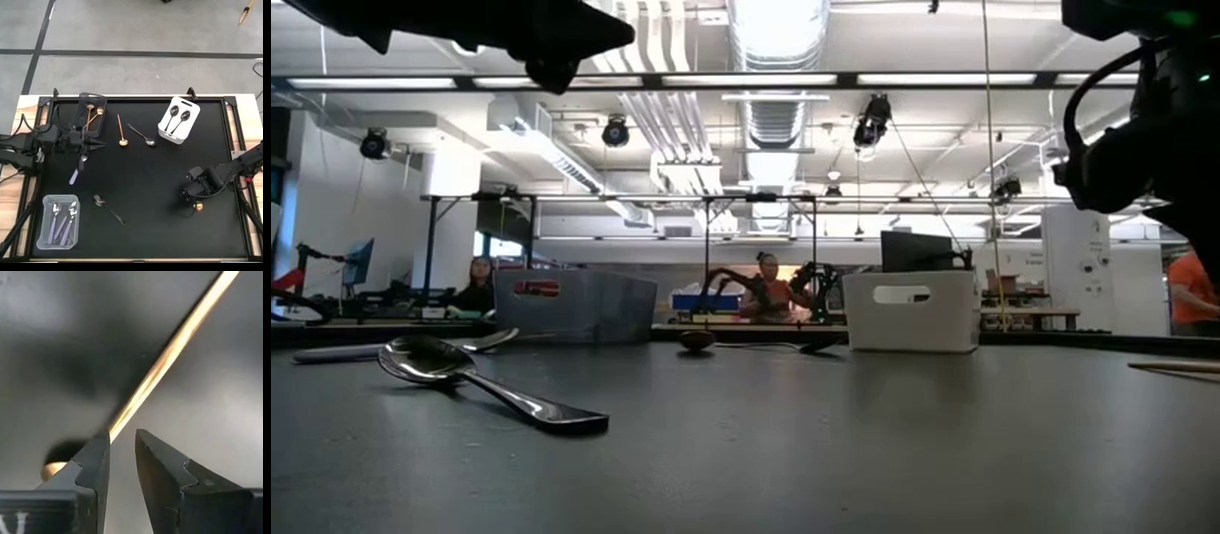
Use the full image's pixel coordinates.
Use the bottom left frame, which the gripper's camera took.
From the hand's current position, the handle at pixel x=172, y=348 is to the right.
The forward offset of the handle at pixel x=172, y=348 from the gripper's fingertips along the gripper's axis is 1.0 inches.
